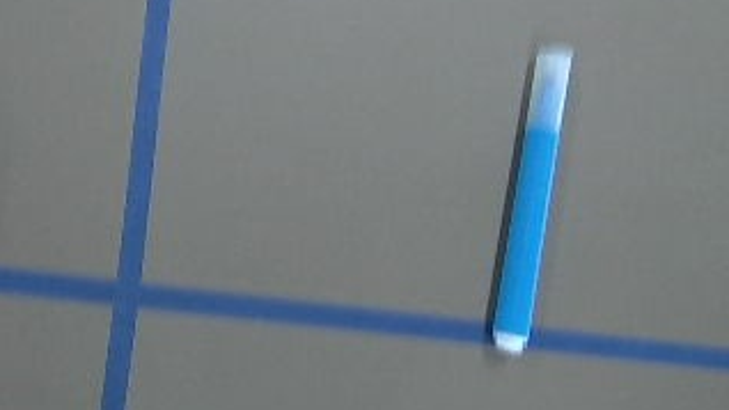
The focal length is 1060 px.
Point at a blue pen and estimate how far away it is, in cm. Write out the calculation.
Pixel: (553, 60)
Edge pixels: (508, 351), (555, 48)
Apparent span = sqrt((555 - 508)**2 + (351 - 48)**2) = 307 px
Physical span ~ 15.0 cm
Distance from the camera = focal length * physical span / apparent span = 1060 * 15.0 / 307 = 51.8 cm
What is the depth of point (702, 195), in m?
0.522
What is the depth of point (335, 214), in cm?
46.6
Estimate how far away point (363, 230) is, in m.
0.468
